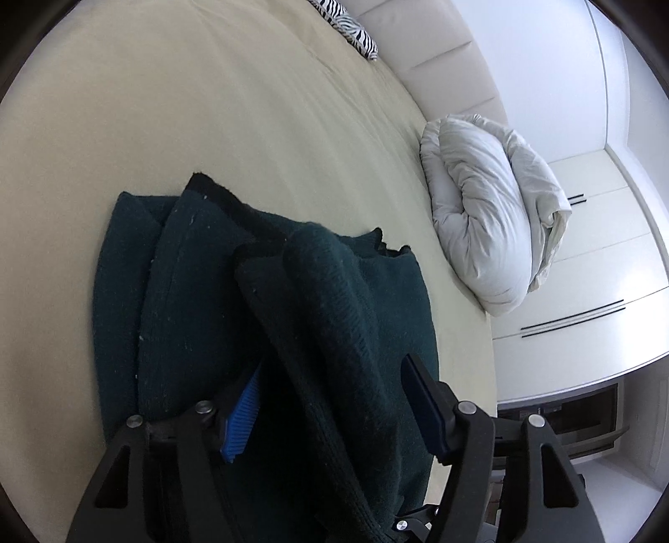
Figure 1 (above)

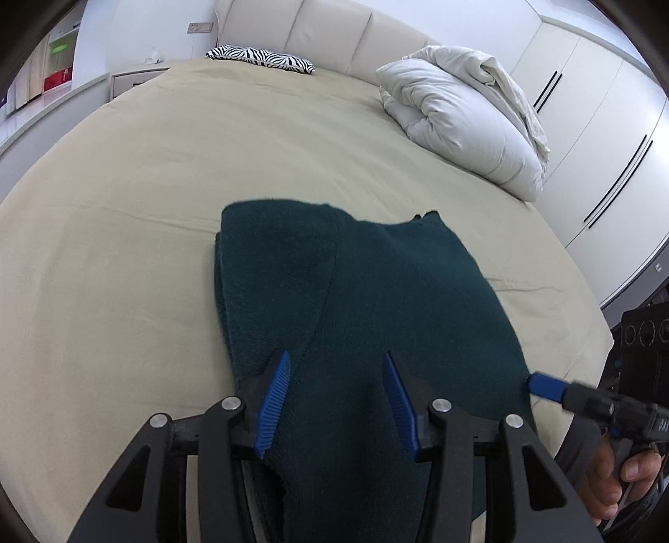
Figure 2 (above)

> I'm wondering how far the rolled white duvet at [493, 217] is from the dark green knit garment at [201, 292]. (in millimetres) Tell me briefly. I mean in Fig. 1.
Approximately 614 millimeters.
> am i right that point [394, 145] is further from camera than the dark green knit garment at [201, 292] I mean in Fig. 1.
yes
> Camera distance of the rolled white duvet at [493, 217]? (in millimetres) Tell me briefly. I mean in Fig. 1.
About 503 millimeters.
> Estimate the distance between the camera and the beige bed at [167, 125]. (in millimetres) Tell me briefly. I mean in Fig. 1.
Maybe 114 millimeters.
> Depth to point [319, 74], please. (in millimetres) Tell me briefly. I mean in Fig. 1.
That's 315 millimeters.
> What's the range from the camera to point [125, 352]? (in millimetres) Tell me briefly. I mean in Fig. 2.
I'd say 109 millimeters.
